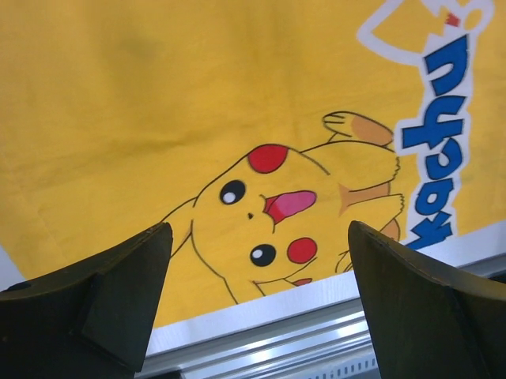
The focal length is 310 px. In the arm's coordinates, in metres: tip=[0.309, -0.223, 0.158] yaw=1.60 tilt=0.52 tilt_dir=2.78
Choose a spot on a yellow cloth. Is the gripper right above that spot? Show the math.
Yellow cloth: at (134, 99)
Spot straight below the gripper: (227, 152)
Offset right in the picture ≈ -0.072 m
Offset up in the picture ≈ 0.049 m
Picture right, in the arm's axes = (cos(yaw), sin(yaw)) = (cos(1.60), sin(1.60)) = (-0.029, 1.000)
Picture up, in the arm's axes = (-sin(yaw), cos(yaw)) = (-1.000, -0.029)
Move = offset right * picture right + offset up * picture up = -0.072 * (-0.029, 1.000) + 0.049 * (-1.000, -0.029) = (-0.047, -0.073) m
Target = tip + move = (0.309, -0.223) + (-0.047, -0.073) = (0.262, -0.296) m
Distance to move = sqrt((-0.047)^2 + (-0.073)^2) = 0.087 m
Lined up (within 0.02 m)? 0.087 >= 0.02, so no
